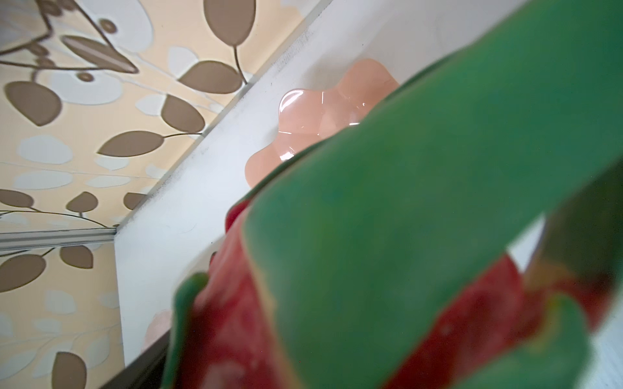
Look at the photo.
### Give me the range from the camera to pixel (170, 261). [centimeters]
48.9

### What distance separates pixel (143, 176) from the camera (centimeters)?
53.9

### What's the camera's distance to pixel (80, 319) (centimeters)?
58.5

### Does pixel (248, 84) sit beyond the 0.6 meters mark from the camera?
No

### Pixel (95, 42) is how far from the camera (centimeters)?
28.7

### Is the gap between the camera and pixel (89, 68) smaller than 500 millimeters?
Yes

